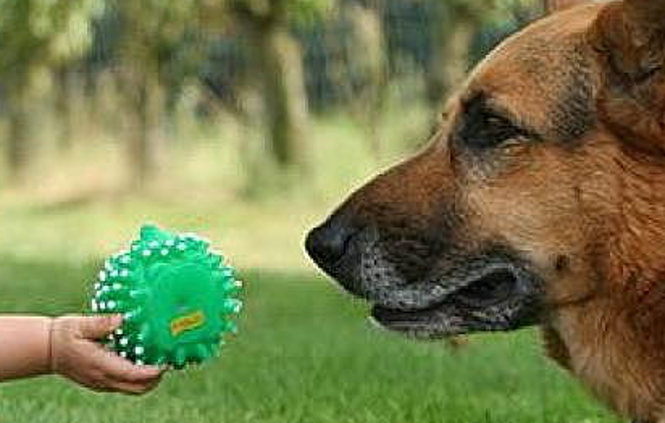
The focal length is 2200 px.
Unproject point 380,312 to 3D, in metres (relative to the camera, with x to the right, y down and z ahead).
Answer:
(0.10, 0.21, 4.55)

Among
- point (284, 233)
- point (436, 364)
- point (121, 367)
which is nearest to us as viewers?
point (121, 367)

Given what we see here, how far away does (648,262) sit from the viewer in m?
4.26

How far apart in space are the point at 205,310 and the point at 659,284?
34.3 inches

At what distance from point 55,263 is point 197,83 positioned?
25.7 feet

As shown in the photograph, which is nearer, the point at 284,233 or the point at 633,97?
the point at 633,97

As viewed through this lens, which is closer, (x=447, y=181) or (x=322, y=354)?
(x=447, y=181)

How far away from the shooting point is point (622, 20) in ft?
13.6

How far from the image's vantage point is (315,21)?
17.8 meters

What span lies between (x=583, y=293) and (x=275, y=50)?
1266 cm

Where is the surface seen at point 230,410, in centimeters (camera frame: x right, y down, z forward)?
(-28, 55, 604)

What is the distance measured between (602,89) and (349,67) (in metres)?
15.2

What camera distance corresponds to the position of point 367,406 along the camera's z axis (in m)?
6.10

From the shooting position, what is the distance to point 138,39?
18915 millimetres

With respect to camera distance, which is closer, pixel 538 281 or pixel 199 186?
pixel 538 281

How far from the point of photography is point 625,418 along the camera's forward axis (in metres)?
4.52

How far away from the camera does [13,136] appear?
67.2 ft

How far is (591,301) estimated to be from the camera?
4.39 metres

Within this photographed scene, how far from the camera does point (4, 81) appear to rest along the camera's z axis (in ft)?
66.5

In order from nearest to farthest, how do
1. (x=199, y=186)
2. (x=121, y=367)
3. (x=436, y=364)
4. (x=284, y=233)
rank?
(x=121, y=367) → (x=436, y=364) → (x=284, y=233) → (x=199, y=186)

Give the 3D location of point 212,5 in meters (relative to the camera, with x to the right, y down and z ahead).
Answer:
(-0.98, -1.68, 17.95)

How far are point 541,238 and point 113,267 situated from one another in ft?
2.81

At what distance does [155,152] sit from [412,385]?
1214 centimetres
